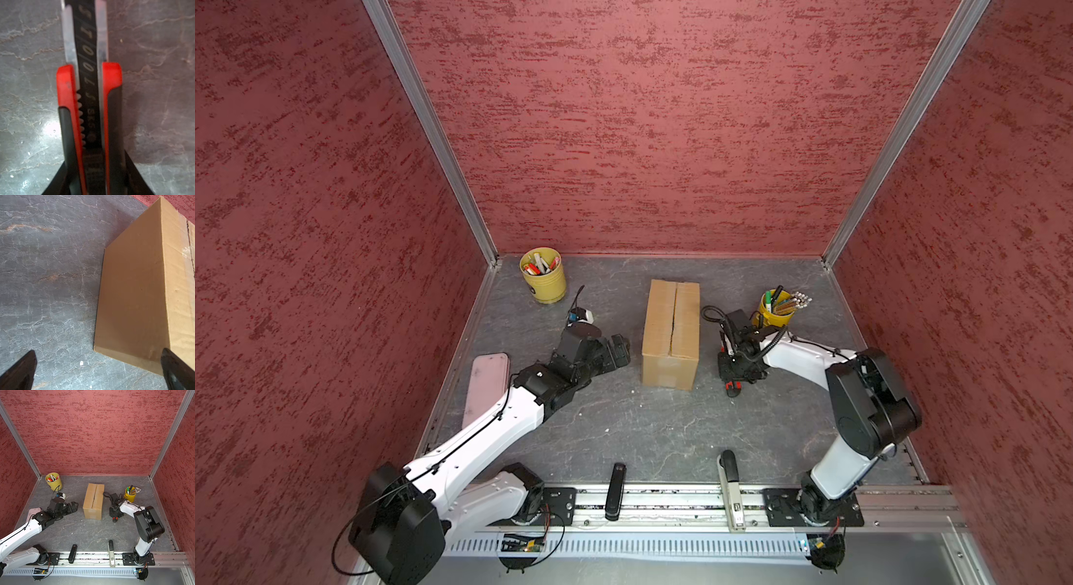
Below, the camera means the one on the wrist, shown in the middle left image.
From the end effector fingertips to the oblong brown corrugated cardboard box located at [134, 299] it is 4.2in.
